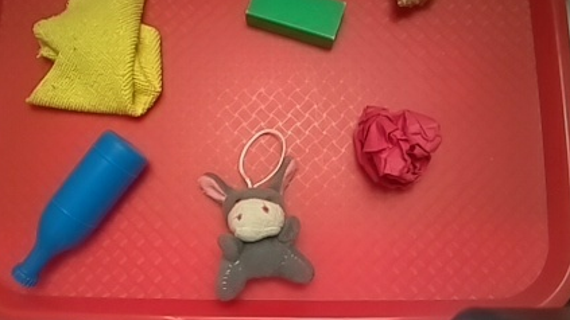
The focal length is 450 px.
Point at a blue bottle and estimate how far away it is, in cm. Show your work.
Location: (84, 203)
Edges: (19, 282), (130, 144)
Apparent size = sqrt((130 - 19)^2 + (282 - 144)^2) = 177 px
Real size: about 12.2 cm
Distance = focal length * real size / apparent size = 450 * 12.2 / 177 = 31.0 cm
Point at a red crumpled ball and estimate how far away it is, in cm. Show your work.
Location: (396, 143)
Edges: (377, 186), (408, 110)
Apparent size = sqrt((408 - 377)^2 + (186 - 110)^2) = 82 px
Real size: about 5.3 cm
Distance = focal length * real size / apparent size = 450 * 5.3 / 82 = 29.1 cm
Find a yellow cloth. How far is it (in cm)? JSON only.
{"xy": [100, 46], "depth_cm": 31.0}
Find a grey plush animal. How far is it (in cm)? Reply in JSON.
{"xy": [258, 225], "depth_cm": 28.5}
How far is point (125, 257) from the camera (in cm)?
30.7
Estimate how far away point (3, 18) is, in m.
0.33
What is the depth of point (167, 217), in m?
0.31
